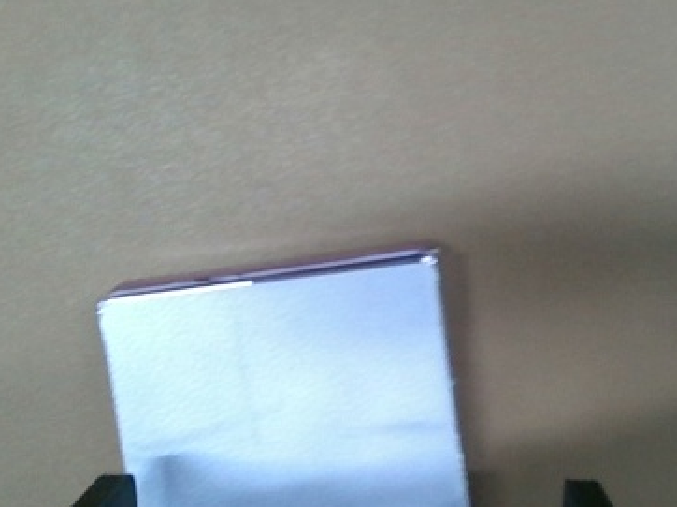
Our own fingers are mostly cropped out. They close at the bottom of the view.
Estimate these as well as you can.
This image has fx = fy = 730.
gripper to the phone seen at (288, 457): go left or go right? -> left
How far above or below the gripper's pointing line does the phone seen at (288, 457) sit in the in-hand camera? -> up 1.1 cm
